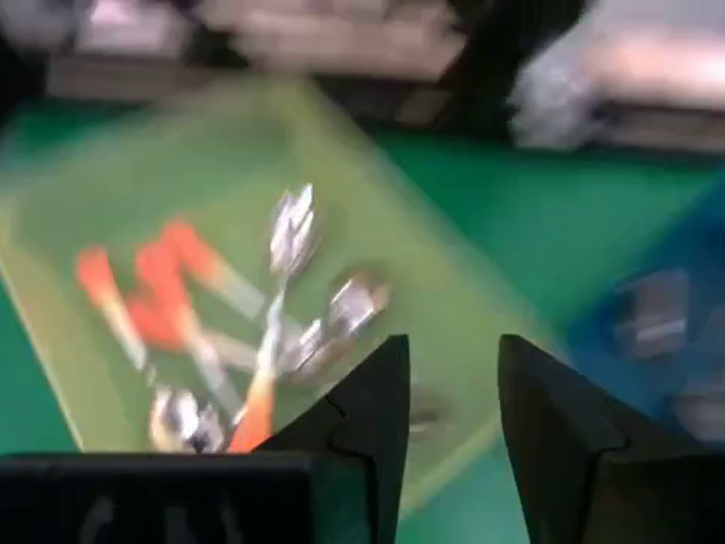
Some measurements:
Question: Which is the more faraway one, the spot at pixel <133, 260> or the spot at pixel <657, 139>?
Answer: spot at pixel <657, 139>

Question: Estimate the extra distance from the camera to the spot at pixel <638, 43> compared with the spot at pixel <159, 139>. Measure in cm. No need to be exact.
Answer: 12

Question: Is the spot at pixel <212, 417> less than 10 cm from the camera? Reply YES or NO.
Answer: NO

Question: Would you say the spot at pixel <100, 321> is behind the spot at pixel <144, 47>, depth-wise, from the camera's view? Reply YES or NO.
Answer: NO

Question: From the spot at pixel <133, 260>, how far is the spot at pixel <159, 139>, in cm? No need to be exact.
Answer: 7

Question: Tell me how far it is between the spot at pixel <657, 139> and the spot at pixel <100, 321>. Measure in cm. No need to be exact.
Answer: 40

